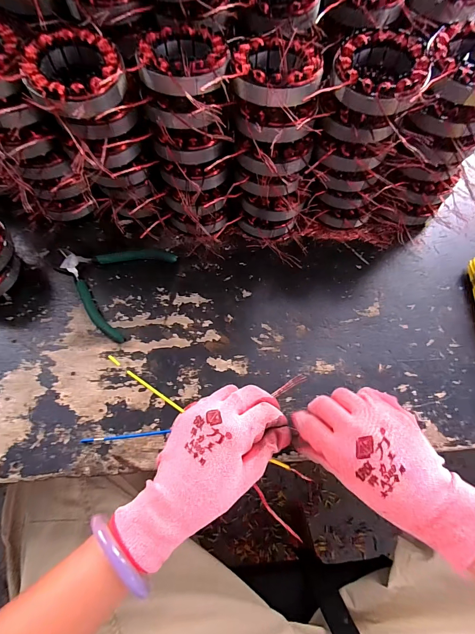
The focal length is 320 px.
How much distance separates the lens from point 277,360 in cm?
37.0

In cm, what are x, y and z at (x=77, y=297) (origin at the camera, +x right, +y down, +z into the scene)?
(-19.5, -2.4, 39.1)

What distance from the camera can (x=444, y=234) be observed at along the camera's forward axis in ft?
1.473

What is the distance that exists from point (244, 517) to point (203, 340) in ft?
2.031

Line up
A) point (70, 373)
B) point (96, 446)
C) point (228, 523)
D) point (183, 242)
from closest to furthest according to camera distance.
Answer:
point (96, 446) → point (70, 373) → point (183, 242) → point (228, 523)

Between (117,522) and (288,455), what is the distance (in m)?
0.164

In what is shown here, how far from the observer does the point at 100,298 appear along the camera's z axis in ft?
1.284

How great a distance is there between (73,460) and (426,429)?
364mm

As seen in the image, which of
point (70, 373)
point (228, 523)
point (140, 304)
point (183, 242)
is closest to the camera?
point (70, 373)

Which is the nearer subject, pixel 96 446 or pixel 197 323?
pixel 96 446

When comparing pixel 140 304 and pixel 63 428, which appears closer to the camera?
pixel 63 428

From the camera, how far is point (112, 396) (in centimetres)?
34.2

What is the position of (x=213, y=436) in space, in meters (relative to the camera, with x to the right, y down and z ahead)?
(-0.018, 0.092, 0.247)

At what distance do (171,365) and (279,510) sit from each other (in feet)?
2.094

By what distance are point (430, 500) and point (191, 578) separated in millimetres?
305

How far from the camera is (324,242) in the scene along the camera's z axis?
443mm

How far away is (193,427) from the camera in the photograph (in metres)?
0.261

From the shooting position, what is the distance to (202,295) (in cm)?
40.2

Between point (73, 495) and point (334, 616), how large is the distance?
0.341 m

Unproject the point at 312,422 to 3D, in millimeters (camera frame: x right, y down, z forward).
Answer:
(62, 87, 265)

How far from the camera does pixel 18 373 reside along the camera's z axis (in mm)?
349

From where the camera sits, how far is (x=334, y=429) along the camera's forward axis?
0.256 meters
